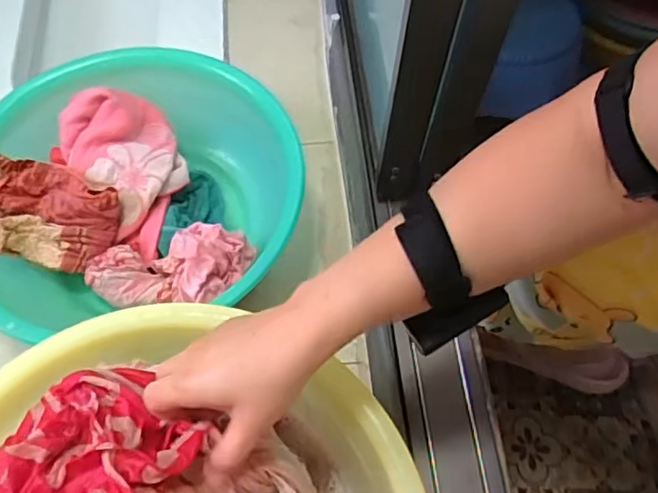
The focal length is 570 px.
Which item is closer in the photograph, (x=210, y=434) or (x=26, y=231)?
(x=210, y=434)

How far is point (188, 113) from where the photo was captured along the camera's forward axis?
2.324 ft

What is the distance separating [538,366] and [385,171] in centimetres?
35.5

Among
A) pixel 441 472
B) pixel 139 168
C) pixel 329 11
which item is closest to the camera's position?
pixel 441 472

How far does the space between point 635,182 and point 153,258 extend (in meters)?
0.496

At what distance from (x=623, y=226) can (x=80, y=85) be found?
0.604 metres

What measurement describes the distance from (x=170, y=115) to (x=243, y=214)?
0.154 metres

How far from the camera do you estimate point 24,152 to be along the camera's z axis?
67.4cm

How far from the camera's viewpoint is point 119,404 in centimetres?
39.6

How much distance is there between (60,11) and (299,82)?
19.87 inches

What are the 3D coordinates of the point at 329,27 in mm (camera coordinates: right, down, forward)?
(-1, -320, 839)

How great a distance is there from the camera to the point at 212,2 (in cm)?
94.2

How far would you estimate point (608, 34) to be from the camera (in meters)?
0.979

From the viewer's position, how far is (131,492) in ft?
1.116

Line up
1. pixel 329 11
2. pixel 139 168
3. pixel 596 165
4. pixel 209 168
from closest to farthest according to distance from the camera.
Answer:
1. pixel 596 165
2. pixel 139 168
3. pixel 209 168
4. pixel 329 11

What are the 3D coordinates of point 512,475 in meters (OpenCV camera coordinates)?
(0.242, 0.303, 0.770)

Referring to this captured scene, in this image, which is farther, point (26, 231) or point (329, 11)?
point (329, 11)

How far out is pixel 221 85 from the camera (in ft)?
2.201

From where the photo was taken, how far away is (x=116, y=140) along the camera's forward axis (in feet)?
2.235

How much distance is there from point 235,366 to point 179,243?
0.275 meters

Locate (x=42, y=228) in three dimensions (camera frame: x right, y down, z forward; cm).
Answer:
(-31.1, -2.0, 61.1)

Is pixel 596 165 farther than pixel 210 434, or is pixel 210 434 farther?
pixel 210 434

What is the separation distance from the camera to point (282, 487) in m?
0.384
